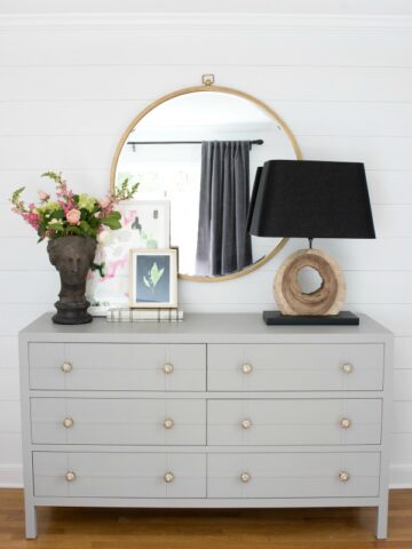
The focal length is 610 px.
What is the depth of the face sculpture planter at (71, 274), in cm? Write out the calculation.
Edges: (71, 235), (71, 325)
True size ≈ 37.0 cm
Apparent size = 325 - 235 = 90 px
Distance = focal length × true size / apparent size = 610 × 37.0 / 90 = 250.8 cm
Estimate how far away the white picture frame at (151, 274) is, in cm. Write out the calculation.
Edges: (153, 249), (153, 308)
True size ≈ 25.9 cm
Apparent size = 308 - 249 = 59 px
Distance = focal length × true size / apparent size = 610 × 25.9 / 59 = 267.8 cm
